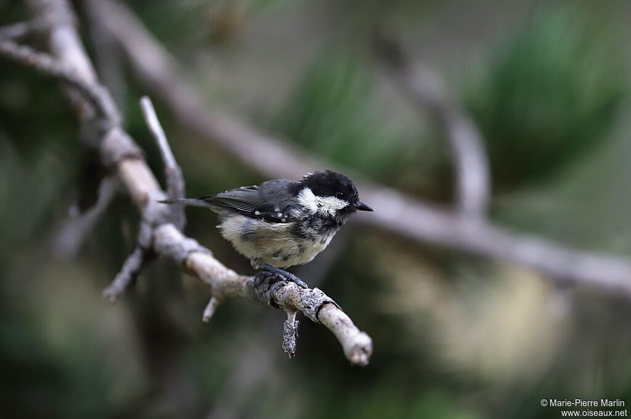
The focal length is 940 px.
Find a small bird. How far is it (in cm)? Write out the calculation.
Pixel: (283, 217)
Edge pixels: (164, 203), (370, 208)
Size in pixels = sqrt((370 - 164)^2 + (208 - 203)^2) = 206 px
True size ≈ 10.6 cm
Depth = focal length * true size / size in pixels = 940 * 10.6 / 206 = 48.4 cm
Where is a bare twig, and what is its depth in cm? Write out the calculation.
Pixel: (447, 122)
Edge pixels: (380, 33), (488, 205)
Size in pixels = sqrt((488 - 380)^2 + (205 - 33)^2) = 203 px
True size ≈ 13.3 cm
Depth = focal length * true size / size in pixels = 940 * 13.3 / 203 = 61.6 cm
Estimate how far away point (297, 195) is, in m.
0.49
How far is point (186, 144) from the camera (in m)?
0.59
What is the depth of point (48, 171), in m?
0.58
